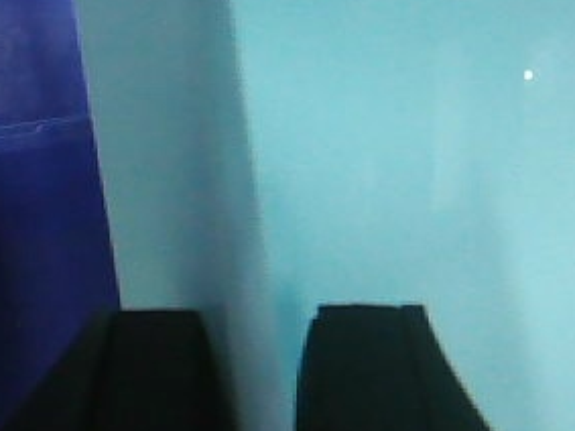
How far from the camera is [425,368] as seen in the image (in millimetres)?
99

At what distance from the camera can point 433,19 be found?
0.23 metres

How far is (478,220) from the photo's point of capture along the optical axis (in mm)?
231

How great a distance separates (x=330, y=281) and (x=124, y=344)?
5.11 inches

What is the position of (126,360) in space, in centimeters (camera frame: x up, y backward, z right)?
(-1.5, -10.4, -1.6)

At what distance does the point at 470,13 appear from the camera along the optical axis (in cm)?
22.9

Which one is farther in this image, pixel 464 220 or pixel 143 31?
pixel 464 220

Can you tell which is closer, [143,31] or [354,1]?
[143,31]

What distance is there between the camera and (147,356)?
10.5cm

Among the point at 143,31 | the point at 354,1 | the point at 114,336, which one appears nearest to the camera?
the point at 114,336

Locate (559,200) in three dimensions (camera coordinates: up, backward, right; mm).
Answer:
(4, -234, 62)

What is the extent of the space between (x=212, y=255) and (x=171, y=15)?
3.2 cm

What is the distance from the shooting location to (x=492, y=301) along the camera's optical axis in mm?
231

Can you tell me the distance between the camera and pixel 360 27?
0.23 meters

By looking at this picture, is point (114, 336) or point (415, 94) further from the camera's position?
point (415, 94)

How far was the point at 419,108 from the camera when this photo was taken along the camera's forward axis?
229mm

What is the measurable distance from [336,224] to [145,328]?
125mm

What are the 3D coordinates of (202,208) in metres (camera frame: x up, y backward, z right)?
(0.001, -0.126, -0.011)

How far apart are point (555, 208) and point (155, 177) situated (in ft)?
0.38

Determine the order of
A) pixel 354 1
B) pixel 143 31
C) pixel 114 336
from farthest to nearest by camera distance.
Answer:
1. pixel 354 1
2. pixel 143 31
3. pixel 114 336

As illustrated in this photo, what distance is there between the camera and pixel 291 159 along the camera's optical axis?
23.2 cm

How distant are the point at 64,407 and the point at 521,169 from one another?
0.16 meters
